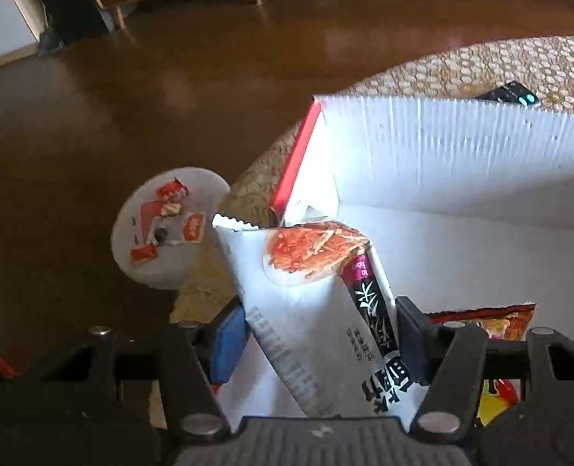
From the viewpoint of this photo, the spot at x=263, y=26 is one hundred fifty-one centimetres away.
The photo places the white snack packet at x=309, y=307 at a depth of thirteen centimetres.
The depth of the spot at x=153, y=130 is one hundred thirty-two centimetres.
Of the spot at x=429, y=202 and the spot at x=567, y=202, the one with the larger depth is the spot at x=429, y=202.
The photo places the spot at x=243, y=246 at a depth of thirteen centimetres.
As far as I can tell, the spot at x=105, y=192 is one hundred twenty-two centimetres from the camera.
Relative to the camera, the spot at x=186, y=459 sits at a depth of six centimetres.
